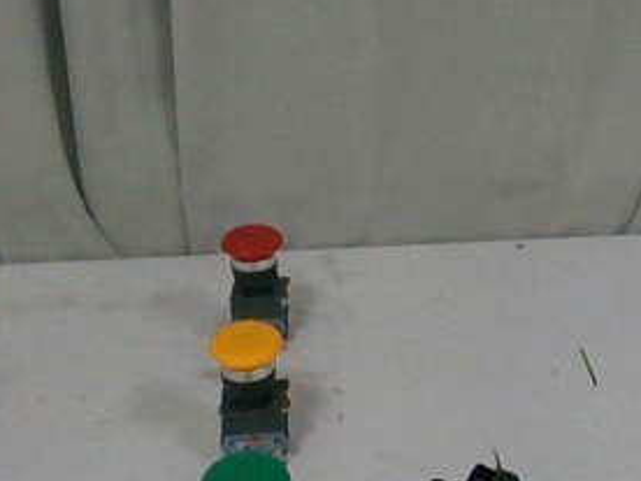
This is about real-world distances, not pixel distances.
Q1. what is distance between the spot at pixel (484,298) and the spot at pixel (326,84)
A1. The distance from the spot at pixel (484,298) to the spot at pixel (326,84) is 181 millimetres.

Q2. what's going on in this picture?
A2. a red, a yellow and a green push button are lined up on a white table in front of a pale grey curtain.

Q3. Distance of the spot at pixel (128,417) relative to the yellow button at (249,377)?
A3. The real-world distance between the yellow button at (249,377) and the spot at pixel (128,417) is approximately 112 millimetres.

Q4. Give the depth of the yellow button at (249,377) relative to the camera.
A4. From the lens, the yellow button at (249,377) is about 473 millimetres away.

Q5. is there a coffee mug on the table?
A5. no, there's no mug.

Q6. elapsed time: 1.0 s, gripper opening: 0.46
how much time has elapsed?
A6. 1.0 s has elapsed.

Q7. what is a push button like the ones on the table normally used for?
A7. it's pressed to switch a machine or circuit on or off.

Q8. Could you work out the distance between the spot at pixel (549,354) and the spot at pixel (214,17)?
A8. distance from the spot at pixel (549,354) to the spot at pixel (214,17) is roughly 300 millimetres

